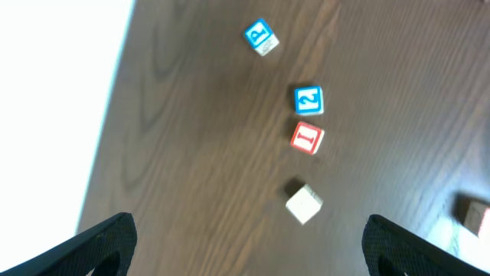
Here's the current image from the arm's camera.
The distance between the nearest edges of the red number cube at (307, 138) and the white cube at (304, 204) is 4.0 cm.
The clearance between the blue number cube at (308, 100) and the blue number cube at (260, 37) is 7.2 cm.
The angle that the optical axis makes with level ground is 67 deg.
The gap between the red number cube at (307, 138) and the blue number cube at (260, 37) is 10.7 cm.
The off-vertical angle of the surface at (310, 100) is 89 deg.
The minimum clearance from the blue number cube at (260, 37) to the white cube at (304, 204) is 17.7 cm.
